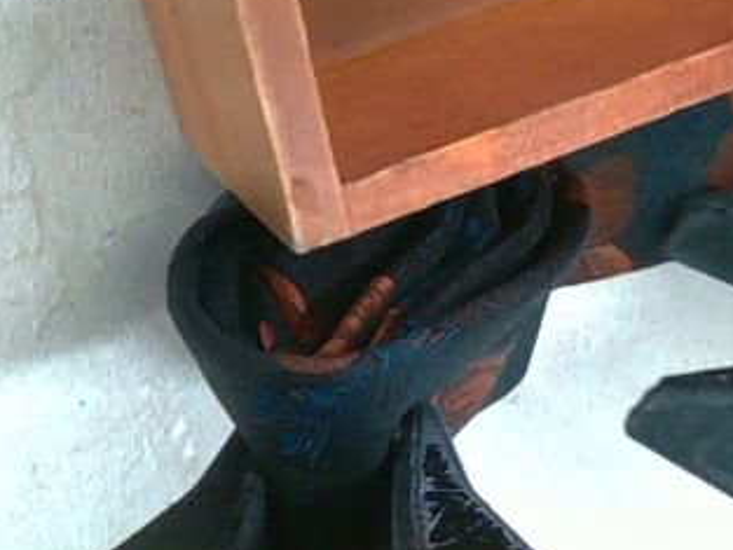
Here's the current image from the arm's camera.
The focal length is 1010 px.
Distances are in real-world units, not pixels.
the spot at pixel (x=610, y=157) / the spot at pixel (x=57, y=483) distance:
11.1 cm.
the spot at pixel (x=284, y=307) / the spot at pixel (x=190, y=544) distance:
5.2 cm.
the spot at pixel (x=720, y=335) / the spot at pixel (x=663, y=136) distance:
7.0 cm.
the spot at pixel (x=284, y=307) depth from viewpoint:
14.2 cm.
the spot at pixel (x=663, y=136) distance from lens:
18.2 cm.
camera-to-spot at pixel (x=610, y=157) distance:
17.9 cm.
